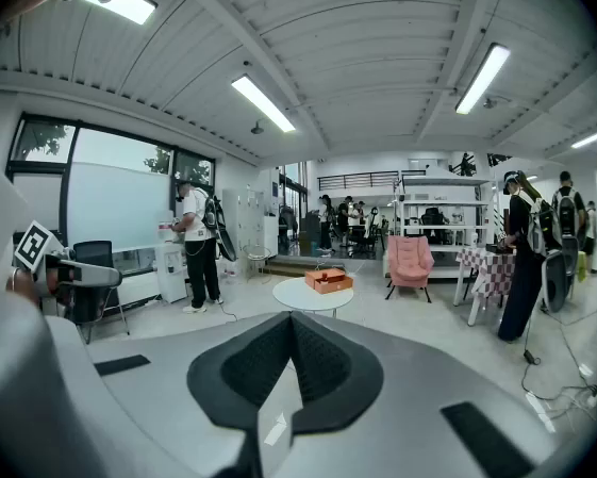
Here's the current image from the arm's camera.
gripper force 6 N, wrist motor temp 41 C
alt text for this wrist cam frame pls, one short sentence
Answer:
A gripper's view of a bright, white-walled room where several people wearing backpacks stand near tables and shelves.
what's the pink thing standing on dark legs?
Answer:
an armchair
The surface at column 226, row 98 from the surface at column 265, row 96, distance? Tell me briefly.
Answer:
roughly 84cm
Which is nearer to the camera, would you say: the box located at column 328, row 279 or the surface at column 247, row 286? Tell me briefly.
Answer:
The box located at column 328, row 279 sits closer.
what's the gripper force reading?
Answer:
6 N
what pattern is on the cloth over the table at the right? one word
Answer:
checkered
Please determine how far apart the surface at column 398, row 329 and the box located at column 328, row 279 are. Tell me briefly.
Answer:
120cm or so.
